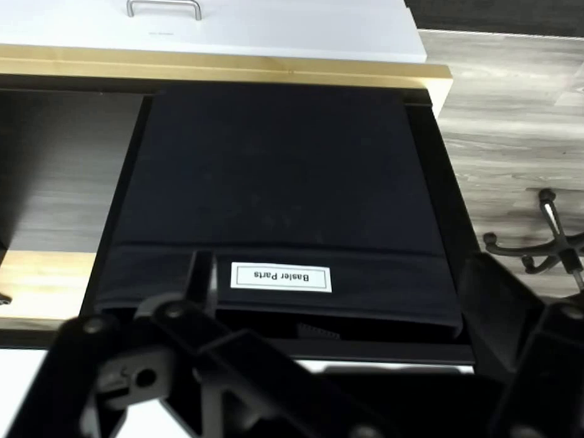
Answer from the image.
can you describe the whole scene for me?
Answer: the camera looks down at a dark fabric-covered item with a printed label, sitting in a black-framed compartment. there's a white panel with a metal handle above it, and grey wood-look flooring with a black wheeled base on the right. dark gripper parts fill the bottom of the view.
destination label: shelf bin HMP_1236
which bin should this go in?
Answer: it should go in shelf bin HMP_1236.
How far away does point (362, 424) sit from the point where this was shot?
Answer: 72 millimetres
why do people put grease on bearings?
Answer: grease cuts down friction and wear so the bearing turns smoothly and lasts longer.
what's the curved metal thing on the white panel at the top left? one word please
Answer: handle
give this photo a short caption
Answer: open drawer seen from a robot's wrist
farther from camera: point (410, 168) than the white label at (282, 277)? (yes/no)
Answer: Yes
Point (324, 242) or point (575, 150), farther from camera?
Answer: Point (575, 150)
